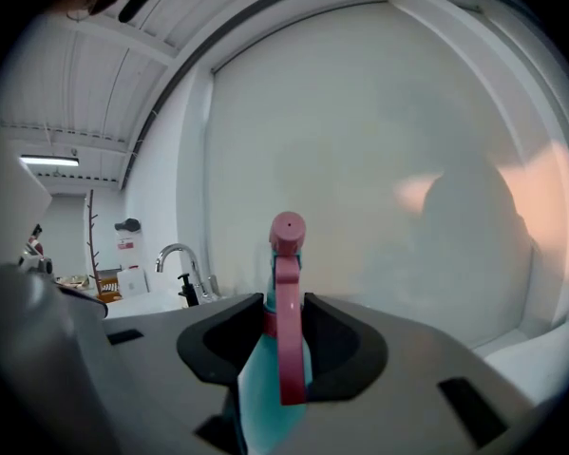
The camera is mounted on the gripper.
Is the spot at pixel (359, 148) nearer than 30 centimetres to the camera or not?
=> no
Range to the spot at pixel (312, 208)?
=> roughly 48.8 centimetres
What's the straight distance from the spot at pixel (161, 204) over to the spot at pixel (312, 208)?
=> roughly 95.7 centimetres
